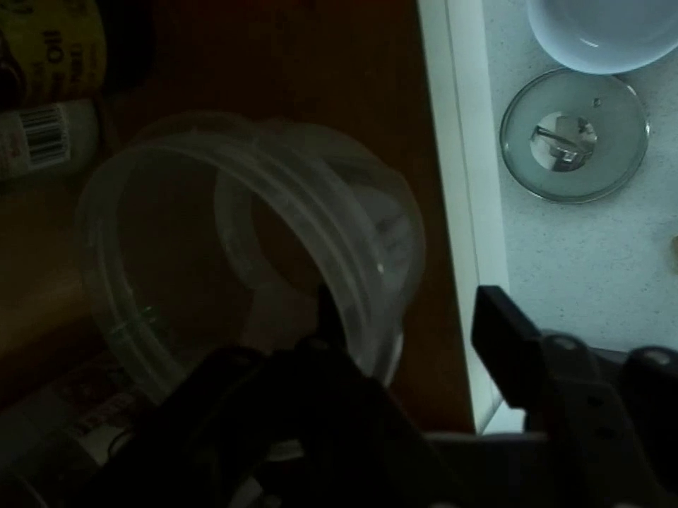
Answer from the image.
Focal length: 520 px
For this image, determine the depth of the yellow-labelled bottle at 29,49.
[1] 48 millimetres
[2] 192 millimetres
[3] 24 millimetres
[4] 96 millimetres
2
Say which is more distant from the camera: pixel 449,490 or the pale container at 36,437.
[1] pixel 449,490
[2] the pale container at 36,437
2
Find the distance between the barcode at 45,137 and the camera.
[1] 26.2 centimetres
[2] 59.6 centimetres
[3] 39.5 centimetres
1
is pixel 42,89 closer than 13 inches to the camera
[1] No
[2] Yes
2
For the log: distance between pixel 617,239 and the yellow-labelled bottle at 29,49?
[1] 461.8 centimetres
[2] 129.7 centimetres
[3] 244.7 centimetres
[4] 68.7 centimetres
4
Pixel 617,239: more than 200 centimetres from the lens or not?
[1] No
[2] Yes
1
